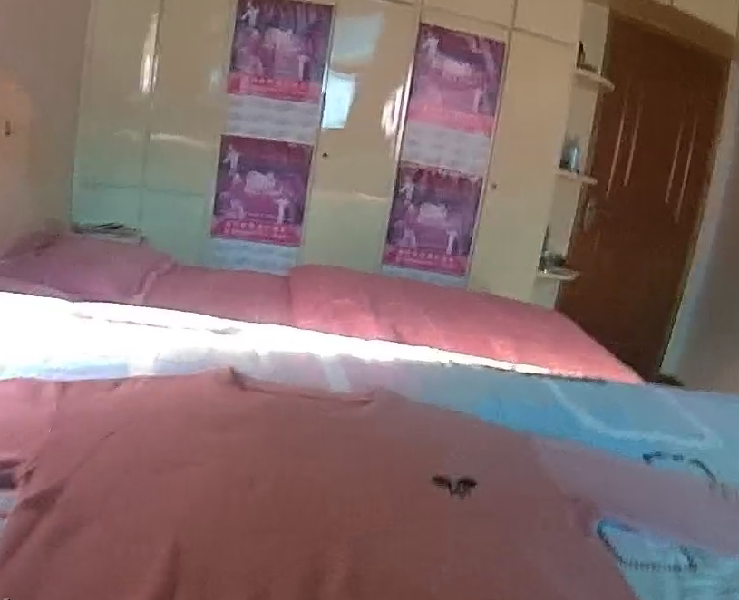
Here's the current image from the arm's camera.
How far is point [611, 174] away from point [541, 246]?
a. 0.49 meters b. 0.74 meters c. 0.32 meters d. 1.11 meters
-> b.
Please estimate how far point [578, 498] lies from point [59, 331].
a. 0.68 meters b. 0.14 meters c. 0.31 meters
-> a.
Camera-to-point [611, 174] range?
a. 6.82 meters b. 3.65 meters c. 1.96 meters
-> b.
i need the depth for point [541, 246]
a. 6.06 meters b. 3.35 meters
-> b.
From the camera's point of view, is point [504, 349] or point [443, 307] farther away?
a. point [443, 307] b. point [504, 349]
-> a.
